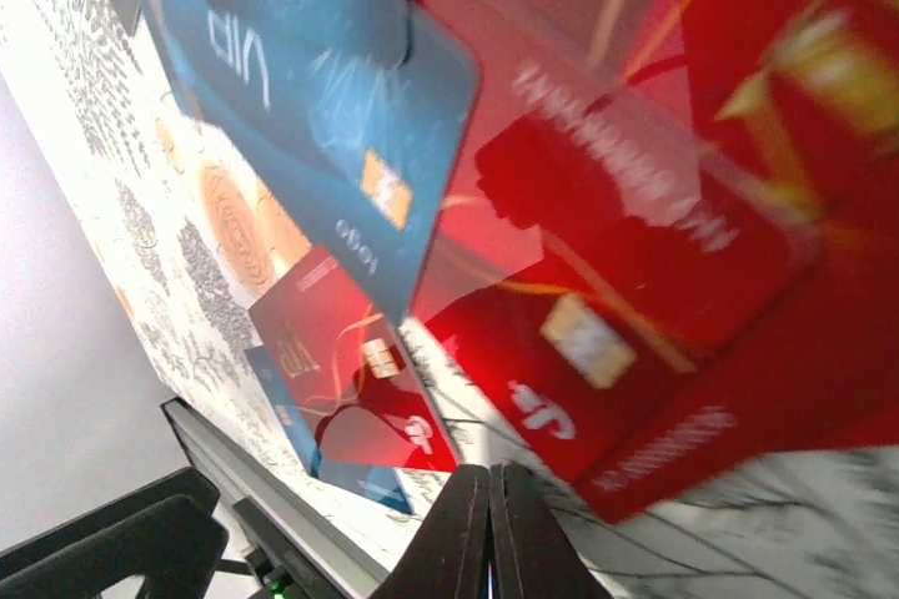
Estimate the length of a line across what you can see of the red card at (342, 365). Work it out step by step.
True size ≈ 5.4 cm
Edge pixels: (292, 268), (396, 466)
Size in the image = √((396 - 292)² + (466 - 268)²) = 224 px
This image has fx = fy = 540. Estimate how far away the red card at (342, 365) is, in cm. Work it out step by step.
Depth = focal length × true size / size in the image = 540 × 5.4 / 224 = 13.0 cm
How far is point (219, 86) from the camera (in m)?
0.111
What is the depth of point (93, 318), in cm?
44.5
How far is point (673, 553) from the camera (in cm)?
7.3
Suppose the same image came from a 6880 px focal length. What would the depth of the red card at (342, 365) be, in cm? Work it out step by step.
Depth = focal length × true size / size in the image = 6880 × 5.4 / 224 = 165.9 cm
